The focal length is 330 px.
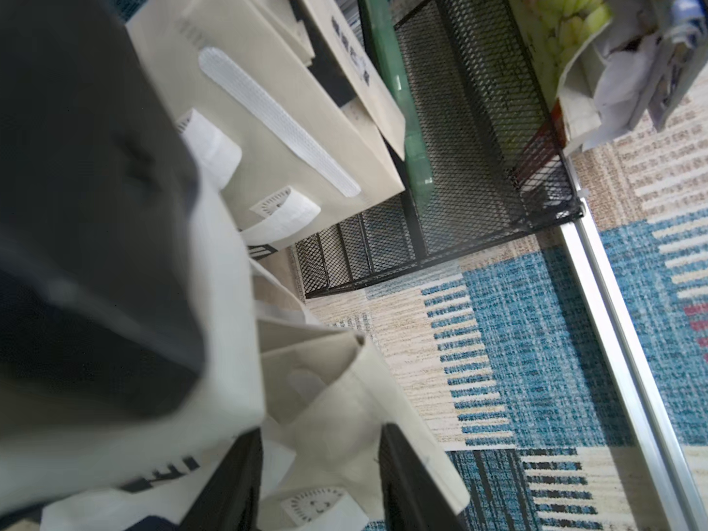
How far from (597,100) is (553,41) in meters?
0.059

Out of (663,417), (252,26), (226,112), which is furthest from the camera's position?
(663,417)

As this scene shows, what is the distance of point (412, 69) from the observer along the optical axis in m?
0.483

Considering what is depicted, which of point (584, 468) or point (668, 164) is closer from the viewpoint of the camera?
point (668, 164)

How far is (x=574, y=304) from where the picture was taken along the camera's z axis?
1.333ft

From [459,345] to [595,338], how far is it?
146 mm

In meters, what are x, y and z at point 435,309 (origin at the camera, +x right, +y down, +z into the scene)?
(0.112, 0.057, 0.479)

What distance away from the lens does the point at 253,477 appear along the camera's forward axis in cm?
8.4

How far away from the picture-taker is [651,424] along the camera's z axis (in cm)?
35.2

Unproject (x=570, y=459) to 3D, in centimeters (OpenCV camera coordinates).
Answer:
(24.9, 21.0, 41.1)

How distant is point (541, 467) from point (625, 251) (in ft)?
0.835

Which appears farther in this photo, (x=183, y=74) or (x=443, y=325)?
(x=443, y=325)

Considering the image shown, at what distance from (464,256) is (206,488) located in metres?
0.406

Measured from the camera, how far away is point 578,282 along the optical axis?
1.237 feet

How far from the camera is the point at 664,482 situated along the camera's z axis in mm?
345

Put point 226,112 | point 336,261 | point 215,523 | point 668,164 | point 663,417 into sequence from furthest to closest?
1. point 336,261
2. point 668,164
3. point 663,417
4. point 226,112
5. point 215,523

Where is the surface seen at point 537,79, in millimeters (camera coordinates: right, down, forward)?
(143, -137, 274)

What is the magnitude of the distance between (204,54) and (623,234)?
17.36 inches

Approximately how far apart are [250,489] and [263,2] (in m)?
0.133

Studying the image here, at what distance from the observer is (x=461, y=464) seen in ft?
1.522

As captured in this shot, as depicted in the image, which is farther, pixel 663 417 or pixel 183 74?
pixel 663 417

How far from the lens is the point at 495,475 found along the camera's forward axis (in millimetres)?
447

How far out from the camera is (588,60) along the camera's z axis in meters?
0.226
